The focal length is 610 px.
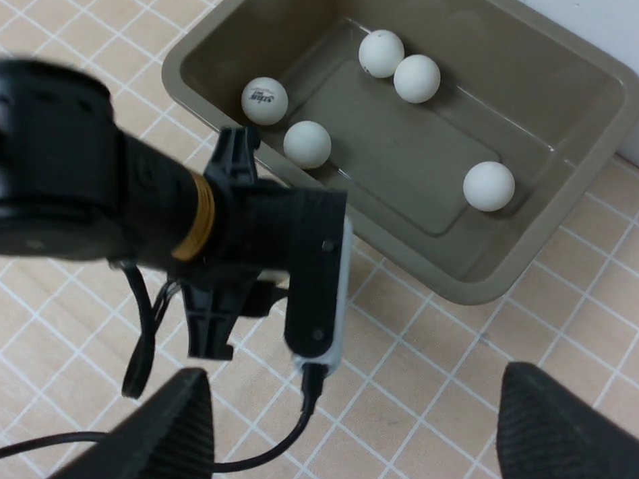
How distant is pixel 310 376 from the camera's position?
0.977ft

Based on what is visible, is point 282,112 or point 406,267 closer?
point 406,267

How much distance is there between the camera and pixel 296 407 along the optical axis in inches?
18.00

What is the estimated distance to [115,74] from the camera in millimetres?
576

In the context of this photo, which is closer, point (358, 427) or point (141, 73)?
point (358, 427)

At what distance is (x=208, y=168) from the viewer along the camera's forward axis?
1.193 feet

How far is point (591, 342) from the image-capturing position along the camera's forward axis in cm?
46.9

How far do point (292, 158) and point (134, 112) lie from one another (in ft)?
0.53

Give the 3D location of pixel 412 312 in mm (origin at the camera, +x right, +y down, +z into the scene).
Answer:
(73, 58, 482)

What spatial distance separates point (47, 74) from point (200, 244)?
0.10 m

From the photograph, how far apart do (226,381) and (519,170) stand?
0.30 metres

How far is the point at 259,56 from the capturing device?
536 millimetres

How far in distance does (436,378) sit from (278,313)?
0.13 metres

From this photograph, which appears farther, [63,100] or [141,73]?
[141,73]

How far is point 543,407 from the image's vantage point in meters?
0.10

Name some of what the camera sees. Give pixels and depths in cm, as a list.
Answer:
- olive-green box (549, 227): 40.9 cm

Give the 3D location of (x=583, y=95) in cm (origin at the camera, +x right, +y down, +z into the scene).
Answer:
(20.8, -11.4, 48.1)

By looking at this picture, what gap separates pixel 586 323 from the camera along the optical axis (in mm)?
475
